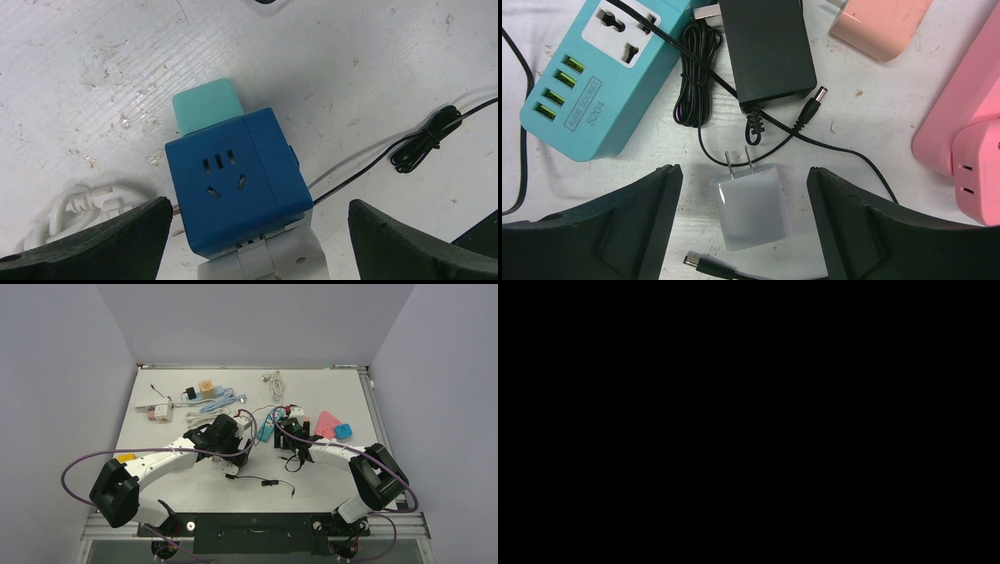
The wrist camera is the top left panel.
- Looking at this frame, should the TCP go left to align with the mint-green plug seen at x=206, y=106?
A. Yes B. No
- A. Yes
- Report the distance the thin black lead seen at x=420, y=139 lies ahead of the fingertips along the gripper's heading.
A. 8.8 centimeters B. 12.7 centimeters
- A. 8.8 centimeters
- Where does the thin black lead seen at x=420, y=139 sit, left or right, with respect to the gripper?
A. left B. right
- B. right
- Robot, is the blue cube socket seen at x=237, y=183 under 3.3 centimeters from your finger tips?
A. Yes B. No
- A. Yes
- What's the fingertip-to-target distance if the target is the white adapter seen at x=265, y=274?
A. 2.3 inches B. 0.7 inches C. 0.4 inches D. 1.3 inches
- D. 1.3 inches
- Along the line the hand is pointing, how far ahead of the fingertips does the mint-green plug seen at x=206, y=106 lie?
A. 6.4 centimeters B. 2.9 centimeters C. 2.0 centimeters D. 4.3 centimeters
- A. 6.4 centimeters
